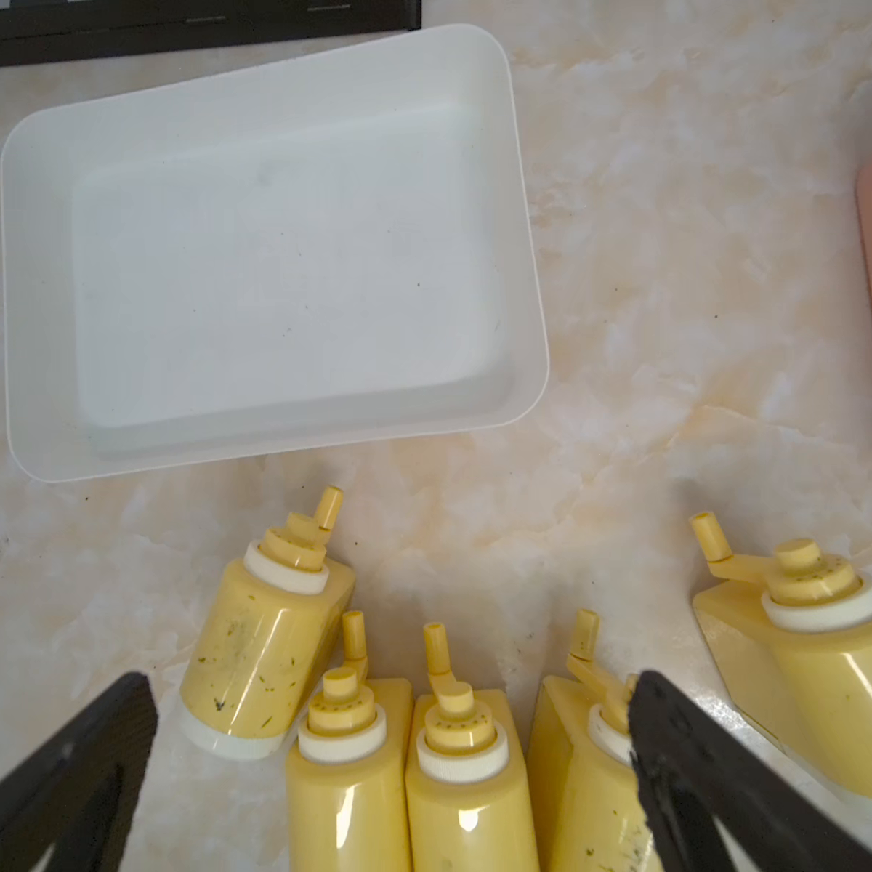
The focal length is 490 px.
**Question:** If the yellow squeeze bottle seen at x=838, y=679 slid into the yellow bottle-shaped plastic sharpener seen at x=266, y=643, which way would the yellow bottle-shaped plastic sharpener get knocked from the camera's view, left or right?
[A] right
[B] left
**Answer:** B

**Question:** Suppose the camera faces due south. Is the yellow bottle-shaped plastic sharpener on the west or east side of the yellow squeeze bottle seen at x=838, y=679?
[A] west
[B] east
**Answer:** B

